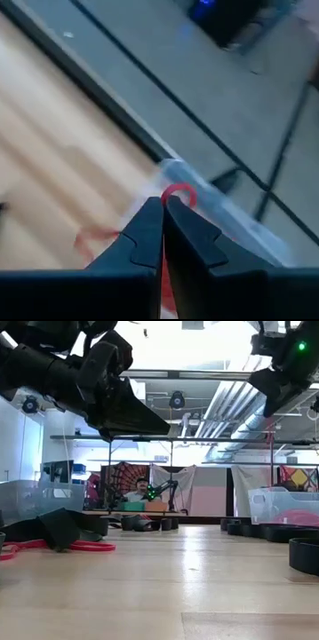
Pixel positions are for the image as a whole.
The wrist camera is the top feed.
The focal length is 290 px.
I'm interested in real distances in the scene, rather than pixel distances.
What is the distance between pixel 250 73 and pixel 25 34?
2.606m

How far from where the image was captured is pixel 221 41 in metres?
2.626

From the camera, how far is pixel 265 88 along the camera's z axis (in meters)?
2.724

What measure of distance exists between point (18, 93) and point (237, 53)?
2752 mm

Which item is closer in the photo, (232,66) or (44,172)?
(44,172)

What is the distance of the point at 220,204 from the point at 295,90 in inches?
122.82

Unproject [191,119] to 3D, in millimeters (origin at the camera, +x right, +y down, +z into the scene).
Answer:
(210, -267, 1928)

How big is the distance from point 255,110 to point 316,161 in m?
0.716

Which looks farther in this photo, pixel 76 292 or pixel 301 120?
pixel 301 120

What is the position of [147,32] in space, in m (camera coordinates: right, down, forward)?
(-0.093, -0.949, 2.140)

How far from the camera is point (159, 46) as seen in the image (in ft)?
6.985

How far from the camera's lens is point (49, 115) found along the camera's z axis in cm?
34.5

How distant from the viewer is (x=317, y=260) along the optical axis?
6.329 feet

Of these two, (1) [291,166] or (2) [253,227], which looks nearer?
(2) [253,227]

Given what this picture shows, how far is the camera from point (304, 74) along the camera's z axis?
341.8cm

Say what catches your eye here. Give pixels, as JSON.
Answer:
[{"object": "thin red rubber band", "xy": [179, 192]}]

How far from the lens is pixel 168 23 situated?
2359mm

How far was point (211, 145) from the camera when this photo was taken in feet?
6.239
